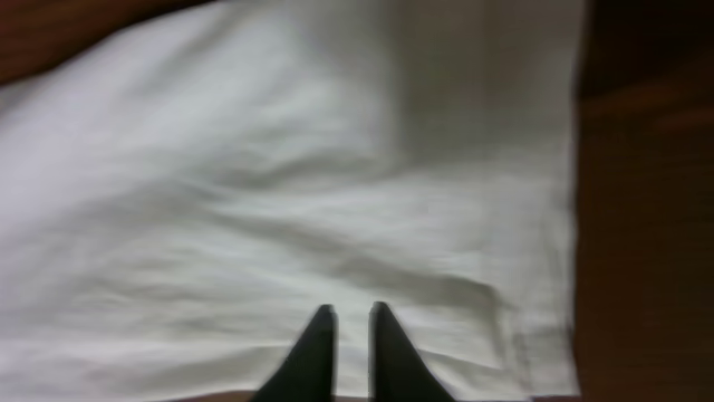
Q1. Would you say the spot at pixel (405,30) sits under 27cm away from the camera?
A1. yes

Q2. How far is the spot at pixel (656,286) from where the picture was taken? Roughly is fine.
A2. About 15cm from the camera.

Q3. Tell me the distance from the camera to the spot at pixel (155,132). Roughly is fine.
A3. It's about 16cm away.

